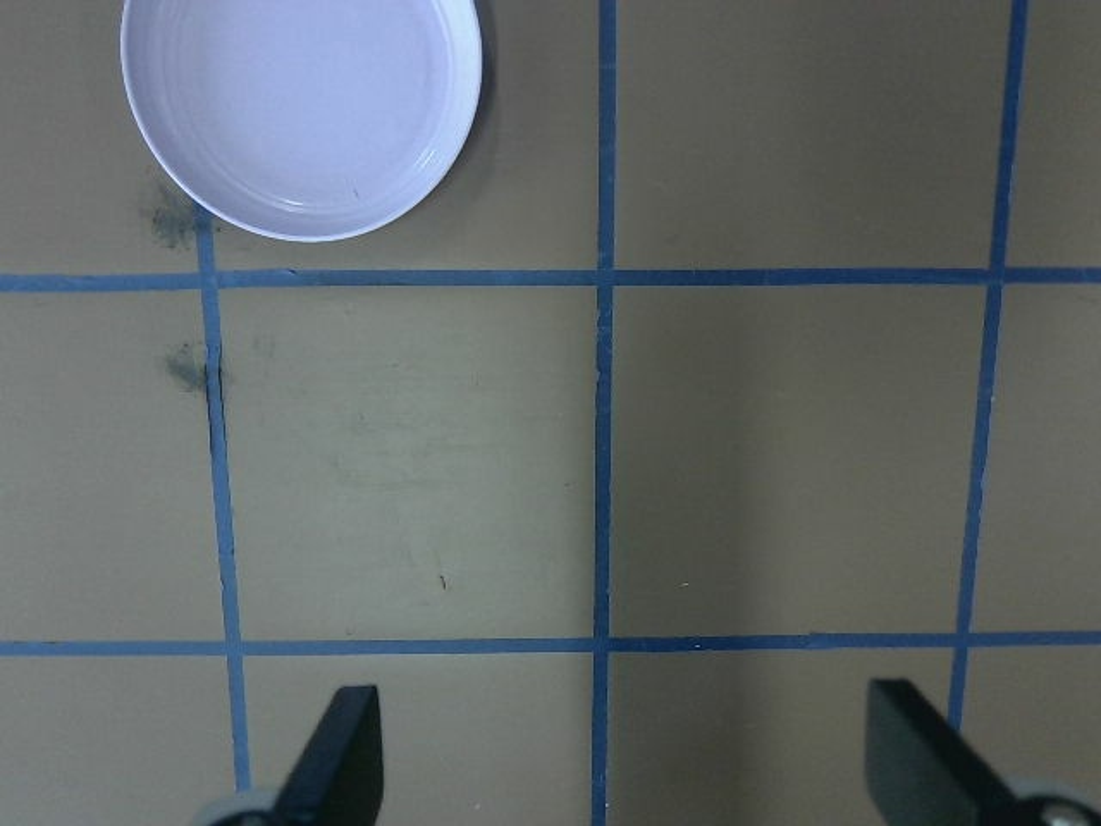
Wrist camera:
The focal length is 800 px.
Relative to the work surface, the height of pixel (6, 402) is 0 inches.
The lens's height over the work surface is 19 inches.
